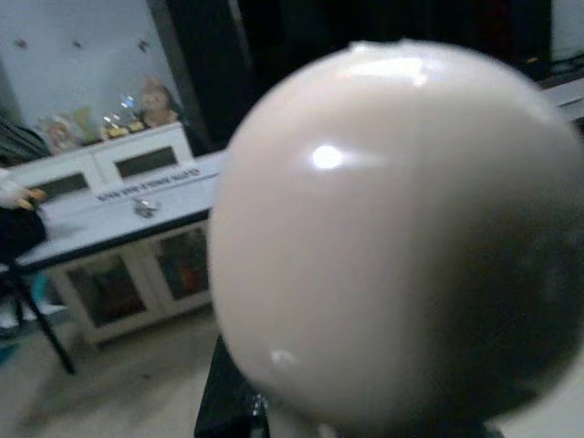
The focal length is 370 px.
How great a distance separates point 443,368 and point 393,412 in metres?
0.012

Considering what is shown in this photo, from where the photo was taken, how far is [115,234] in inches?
30.17

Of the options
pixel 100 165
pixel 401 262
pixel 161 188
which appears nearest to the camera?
pixel 401 262

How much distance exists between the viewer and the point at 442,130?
6.2 centimetres

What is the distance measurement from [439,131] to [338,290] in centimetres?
3.1

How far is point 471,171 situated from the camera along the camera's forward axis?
6.0 cm

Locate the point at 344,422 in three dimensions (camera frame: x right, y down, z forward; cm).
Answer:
(1.0, 3.8, 7.0)

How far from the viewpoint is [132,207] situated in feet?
2.966

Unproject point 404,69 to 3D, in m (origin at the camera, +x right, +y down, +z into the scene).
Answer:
(0.020, -0.027, 0.068)

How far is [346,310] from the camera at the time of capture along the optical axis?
0.197 feet

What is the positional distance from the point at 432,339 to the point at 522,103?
0.045 m

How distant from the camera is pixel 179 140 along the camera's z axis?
4.243ft

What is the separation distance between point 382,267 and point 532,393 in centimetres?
4.5

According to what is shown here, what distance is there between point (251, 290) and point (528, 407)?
0.207 ft

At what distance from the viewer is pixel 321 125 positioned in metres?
0.066

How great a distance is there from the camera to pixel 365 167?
0.198 ft

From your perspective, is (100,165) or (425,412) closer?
(425,412)

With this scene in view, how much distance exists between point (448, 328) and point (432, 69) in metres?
0.046

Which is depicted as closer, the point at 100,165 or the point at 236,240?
the point at 236,240

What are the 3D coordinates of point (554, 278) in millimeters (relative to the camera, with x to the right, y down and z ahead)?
(45, 10, 64)

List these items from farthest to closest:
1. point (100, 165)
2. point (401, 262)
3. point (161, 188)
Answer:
point (100, 165)
point (161, 188)
point (401, 262)

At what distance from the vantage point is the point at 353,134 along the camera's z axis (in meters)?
0.063
